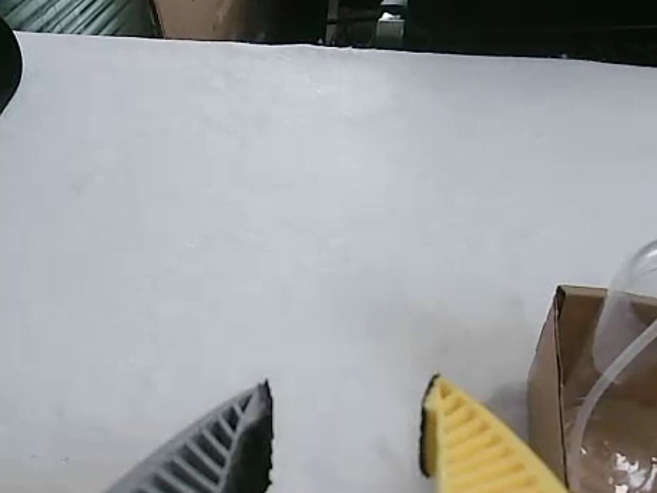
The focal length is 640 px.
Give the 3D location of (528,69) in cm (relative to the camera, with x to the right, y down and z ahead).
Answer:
(13.9, -12.3, 45.9)

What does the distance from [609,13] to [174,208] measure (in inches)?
16.88

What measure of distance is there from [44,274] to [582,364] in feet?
0.824

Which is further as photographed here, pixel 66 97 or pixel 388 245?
pixel 66 97

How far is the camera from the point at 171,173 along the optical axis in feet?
1.243

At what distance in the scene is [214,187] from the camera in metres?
0.368

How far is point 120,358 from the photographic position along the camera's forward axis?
281 mm

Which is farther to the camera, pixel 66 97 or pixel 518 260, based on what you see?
pixel 66 97

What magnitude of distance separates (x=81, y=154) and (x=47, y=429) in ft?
0.631

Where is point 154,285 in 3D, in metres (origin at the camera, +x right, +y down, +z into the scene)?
(-0.085, 0.019, 0.313)

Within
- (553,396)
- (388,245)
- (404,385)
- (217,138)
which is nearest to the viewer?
(553,396)

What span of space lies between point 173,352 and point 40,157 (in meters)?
0.181

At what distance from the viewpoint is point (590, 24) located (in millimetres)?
579

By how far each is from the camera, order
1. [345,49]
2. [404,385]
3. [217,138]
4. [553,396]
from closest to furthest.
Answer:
[553,396], [404,385], [217,138], [345,49]

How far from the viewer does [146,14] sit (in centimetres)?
100.8

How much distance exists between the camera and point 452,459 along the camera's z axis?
10.6 centimetres

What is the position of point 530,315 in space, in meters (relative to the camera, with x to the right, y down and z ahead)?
(0.093, 0.032, 0.296)

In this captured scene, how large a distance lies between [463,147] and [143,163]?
0.633 ft

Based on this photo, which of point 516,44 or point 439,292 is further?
point 516,44

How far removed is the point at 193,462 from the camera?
0.333 feet

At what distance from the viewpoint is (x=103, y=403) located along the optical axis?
0.867 ft

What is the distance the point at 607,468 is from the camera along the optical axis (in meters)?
0.221

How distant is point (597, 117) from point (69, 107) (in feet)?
1.125
